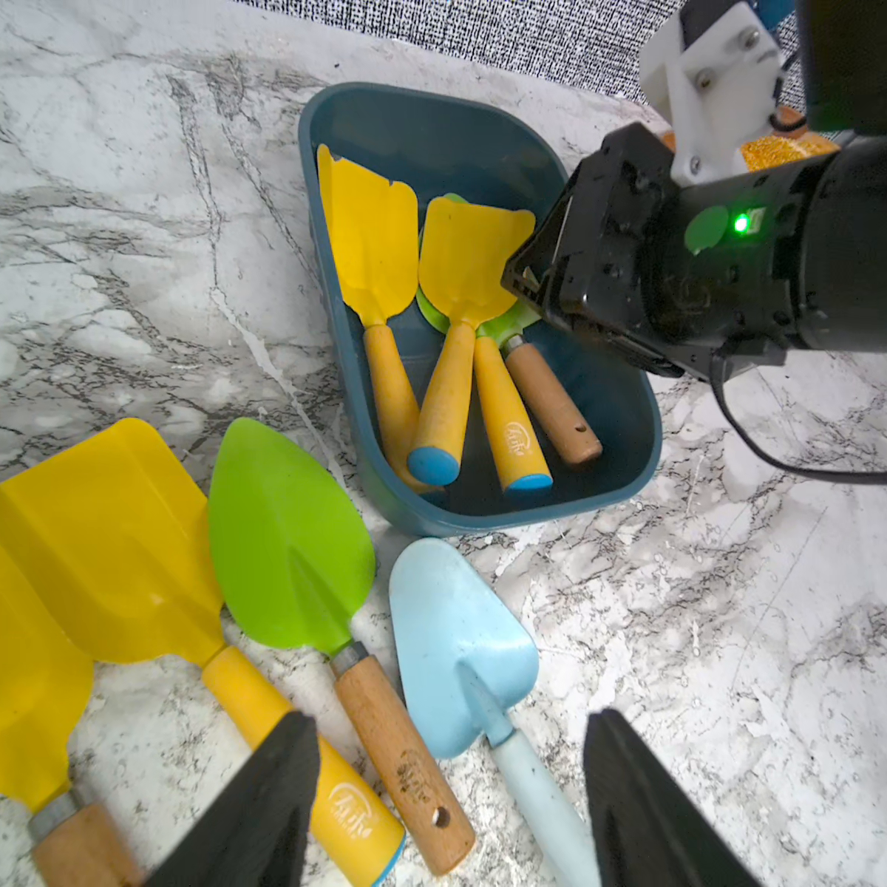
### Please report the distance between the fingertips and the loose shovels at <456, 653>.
roughly 0.151 m

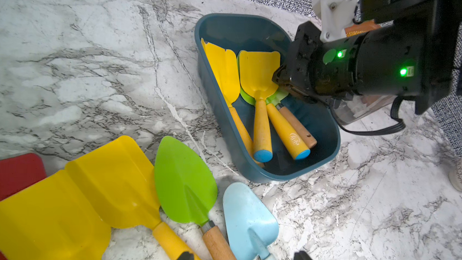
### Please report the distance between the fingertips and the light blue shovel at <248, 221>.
roughly 0.145 m

